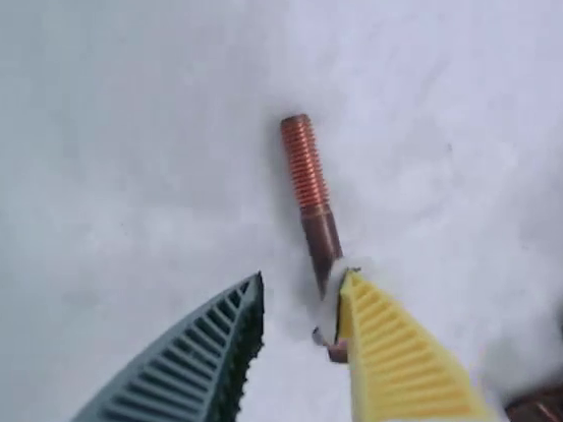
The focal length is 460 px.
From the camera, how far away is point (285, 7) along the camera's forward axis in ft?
0.475

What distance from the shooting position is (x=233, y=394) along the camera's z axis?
9.6 centimetres

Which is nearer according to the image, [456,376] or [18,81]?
[456,376]

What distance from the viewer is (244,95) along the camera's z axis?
14.7cm

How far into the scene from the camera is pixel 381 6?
14.7cm

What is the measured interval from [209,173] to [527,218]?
0.363 feet

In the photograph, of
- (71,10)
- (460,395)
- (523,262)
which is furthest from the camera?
(523,262)

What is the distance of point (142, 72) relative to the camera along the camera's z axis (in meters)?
0.145

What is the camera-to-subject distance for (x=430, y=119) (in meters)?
0.152

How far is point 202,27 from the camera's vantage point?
0.144m

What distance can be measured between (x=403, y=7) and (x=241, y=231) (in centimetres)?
9.0

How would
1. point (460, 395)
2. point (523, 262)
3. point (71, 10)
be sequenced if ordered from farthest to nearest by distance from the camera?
point (523, 262) > point (71, 10) > point (460, 395)

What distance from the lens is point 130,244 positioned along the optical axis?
151mm

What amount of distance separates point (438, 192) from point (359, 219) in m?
0.028

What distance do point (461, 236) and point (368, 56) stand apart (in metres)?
0.069

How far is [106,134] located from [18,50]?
0.035 metres

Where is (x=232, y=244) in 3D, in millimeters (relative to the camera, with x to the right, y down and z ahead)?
(-16, 11, 154)

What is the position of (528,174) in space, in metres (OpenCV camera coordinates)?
(0.085, -0.013, 0.157)

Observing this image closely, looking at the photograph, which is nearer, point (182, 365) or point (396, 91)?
point (182, 365)

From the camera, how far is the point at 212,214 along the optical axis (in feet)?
0.498

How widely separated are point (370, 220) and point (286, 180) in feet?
0.104

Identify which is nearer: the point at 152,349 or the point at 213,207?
the point at 152,349

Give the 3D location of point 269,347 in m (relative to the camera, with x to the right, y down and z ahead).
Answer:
(-0.004, 0.047, 0.159)
